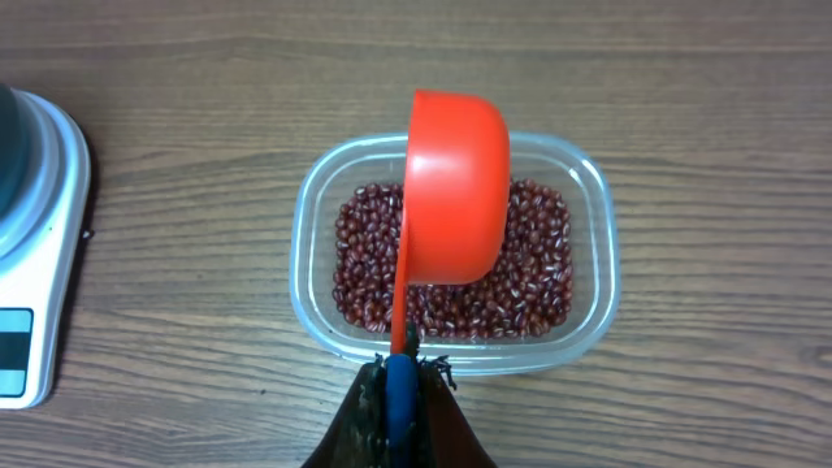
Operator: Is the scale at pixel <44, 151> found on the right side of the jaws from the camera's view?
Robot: no
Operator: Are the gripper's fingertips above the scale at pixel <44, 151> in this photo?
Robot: No.
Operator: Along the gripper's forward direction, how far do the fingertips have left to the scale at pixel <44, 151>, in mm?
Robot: 203mm in the pointing direction.
